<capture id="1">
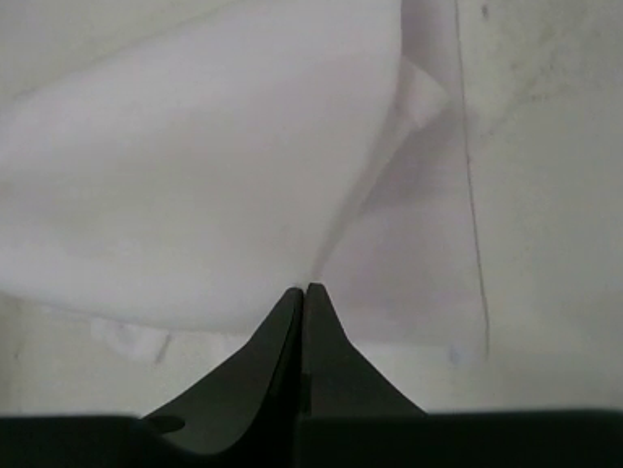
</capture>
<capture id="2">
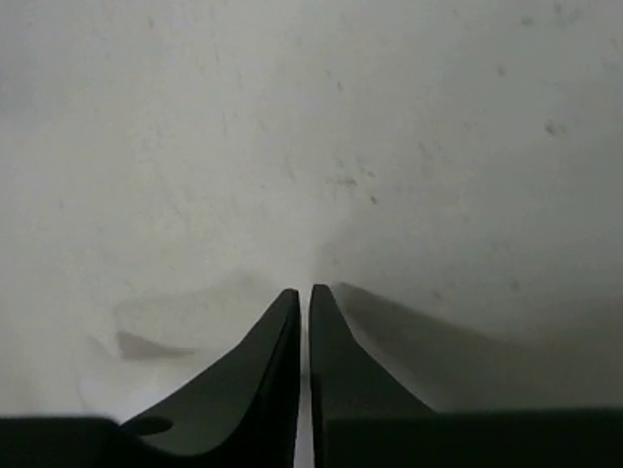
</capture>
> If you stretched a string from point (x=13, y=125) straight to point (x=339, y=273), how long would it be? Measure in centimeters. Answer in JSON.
{"answer_cm": 29.5}
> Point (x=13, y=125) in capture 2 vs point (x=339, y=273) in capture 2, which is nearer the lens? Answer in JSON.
{"answer": "point (x=339, y=273) in capture 2"}
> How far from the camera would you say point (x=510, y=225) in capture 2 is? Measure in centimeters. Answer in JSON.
{"answer_cm": 10.8}
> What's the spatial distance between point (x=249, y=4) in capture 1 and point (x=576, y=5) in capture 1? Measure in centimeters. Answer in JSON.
{"answer_cm": 15.0}
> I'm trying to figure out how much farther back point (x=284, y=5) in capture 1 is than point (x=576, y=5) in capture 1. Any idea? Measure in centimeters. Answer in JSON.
{"answer_cm": 8.2}
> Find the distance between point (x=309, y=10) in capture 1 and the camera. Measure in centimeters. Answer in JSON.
{"answer_cm": 25.5}
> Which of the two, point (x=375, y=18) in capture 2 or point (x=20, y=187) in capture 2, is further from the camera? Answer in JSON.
{"answer": "point (x=20, y=187) in capture 2"}
